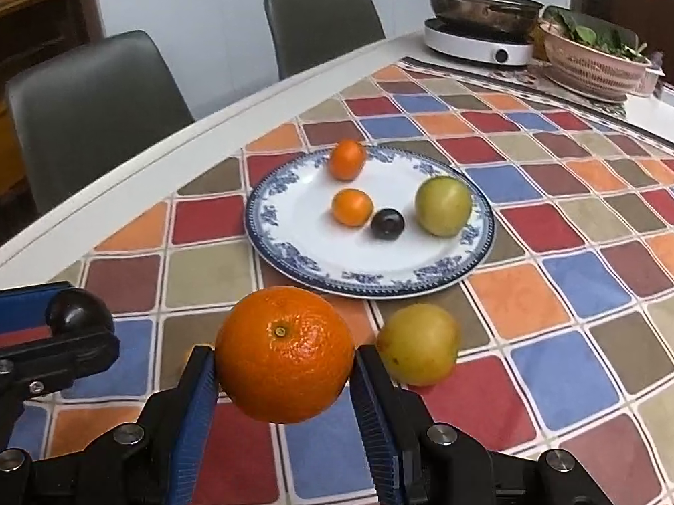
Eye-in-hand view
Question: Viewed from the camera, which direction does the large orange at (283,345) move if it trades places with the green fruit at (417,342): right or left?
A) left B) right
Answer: B

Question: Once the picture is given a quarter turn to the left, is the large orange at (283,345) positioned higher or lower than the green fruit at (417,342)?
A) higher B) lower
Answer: B

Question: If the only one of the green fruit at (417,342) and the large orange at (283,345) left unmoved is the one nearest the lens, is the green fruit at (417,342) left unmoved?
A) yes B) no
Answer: B

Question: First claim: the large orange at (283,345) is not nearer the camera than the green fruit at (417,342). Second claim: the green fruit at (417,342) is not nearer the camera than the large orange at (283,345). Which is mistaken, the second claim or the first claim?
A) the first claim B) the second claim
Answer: A

